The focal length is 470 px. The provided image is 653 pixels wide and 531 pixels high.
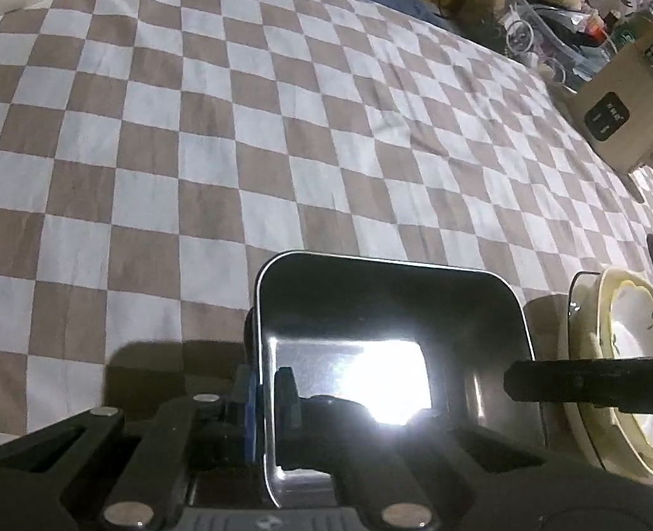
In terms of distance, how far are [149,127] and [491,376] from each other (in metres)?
0.25

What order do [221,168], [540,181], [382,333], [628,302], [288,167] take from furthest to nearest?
[540,181], [628,302], [288,167], [221,168], [382,333]

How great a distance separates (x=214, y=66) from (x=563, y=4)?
1.03m

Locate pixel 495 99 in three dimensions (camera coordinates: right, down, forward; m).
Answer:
(0.205, -0.195, 0.513)

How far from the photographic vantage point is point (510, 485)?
66 millimetres

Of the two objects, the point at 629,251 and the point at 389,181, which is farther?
the point at 629,251

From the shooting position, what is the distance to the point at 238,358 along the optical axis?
0.785ft

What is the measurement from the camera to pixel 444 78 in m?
0.49

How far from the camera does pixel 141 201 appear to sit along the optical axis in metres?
0.26

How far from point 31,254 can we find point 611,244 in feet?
1.86

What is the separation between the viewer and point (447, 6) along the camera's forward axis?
1.14 meters

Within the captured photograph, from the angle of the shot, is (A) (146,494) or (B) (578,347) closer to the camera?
(A) (146,494)

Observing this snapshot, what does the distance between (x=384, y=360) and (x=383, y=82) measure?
0.967 ft

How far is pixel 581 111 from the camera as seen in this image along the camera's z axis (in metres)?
0.60

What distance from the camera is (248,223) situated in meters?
0.28

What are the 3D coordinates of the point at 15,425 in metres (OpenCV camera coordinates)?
(-0.140, 0.074, 0.172)

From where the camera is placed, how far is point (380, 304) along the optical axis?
0.726 feet

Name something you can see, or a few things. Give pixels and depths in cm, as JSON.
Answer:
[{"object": "beige appliance", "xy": [641, 110], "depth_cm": 52.7}, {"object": "checkered cloth", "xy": [206, 110], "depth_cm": 31.2}, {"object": "shiny rectangular metal tray", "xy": [395, 331], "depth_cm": 23.5}]
